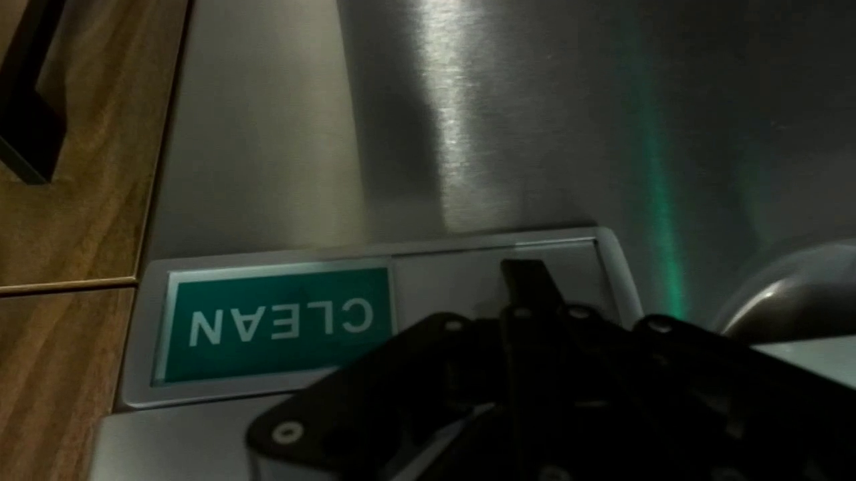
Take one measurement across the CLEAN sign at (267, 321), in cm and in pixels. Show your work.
Real size ≈ 7.8 cm
Edge pixels: (164, 329), (392, 313)
Apparent size = √((392 − 164)² + (329 − 313)²) = 229 px
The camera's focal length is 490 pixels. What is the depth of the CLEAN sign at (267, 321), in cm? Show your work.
Depth = focal length × real size / apparent size = 490 × 7.8 / 229 = 16.7 cm
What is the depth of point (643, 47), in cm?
26.2
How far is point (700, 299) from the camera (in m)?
0.187
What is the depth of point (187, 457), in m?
0.145
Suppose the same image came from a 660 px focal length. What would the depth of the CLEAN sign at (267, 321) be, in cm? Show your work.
Depth = focal length × real size / apparent size = 660 × 7.8 / 229 = 22.5 cm
